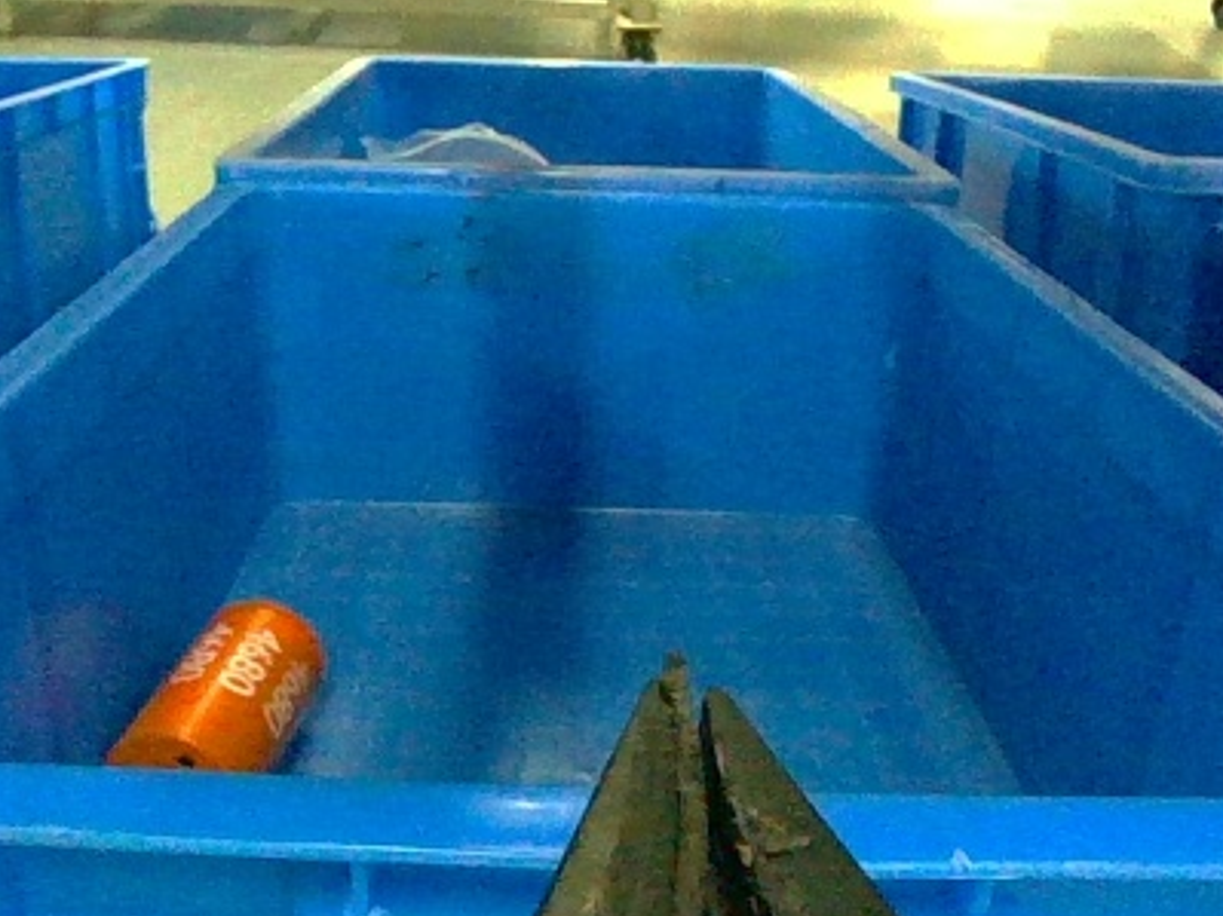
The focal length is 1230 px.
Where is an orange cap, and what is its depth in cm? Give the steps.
Location: (216, 690)
Endpoints: (177, 667), (286, 751)
Span in pixels = √((286 − 177)² + (751 − 667)²) = 138 px
Actual span ≈ 4.5 cm
Distance from the camera = focal length × actual span ÷ span in pixels = 1230 × 4.5 ÷ 138 = 40.1 cm
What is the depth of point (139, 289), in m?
0.395
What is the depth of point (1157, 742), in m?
0.319
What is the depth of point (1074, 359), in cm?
37.7
